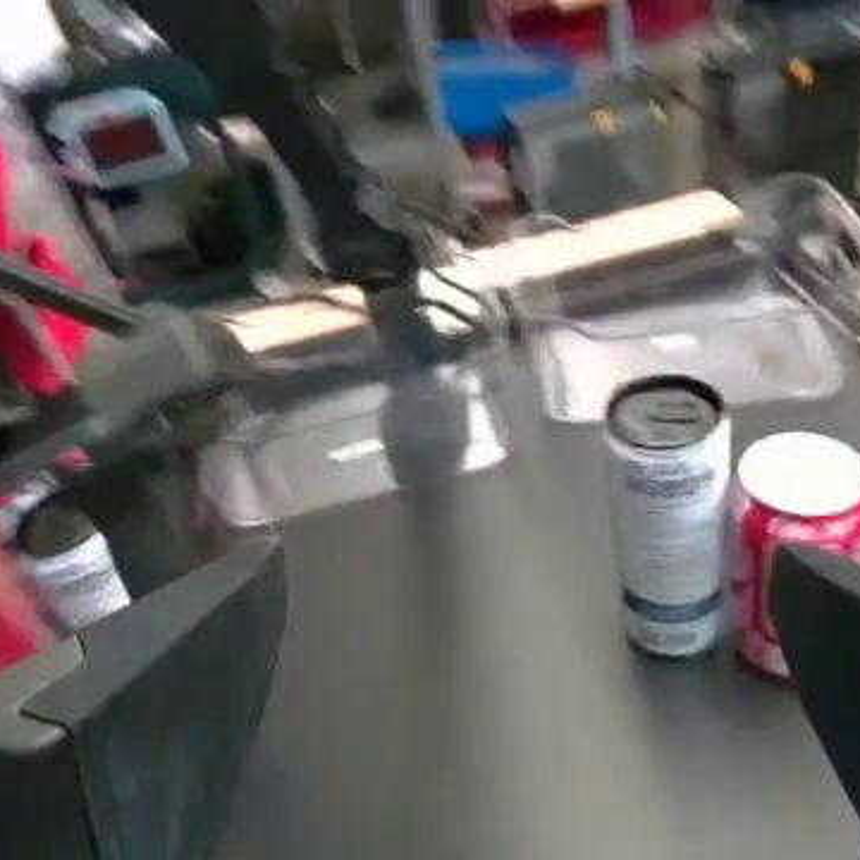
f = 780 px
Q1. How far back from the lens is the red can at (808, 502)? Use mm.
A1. Approx. 343 millimetres.

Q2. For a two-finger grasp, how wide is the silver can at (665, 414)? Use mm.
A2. Approx. 52 millimetres.

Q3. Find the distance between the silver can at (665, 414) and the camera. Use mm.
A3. Approx. 358 millimetres.

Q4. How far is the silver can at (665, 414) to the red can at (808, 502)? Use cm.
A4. Approx. 7.4 centimetres.

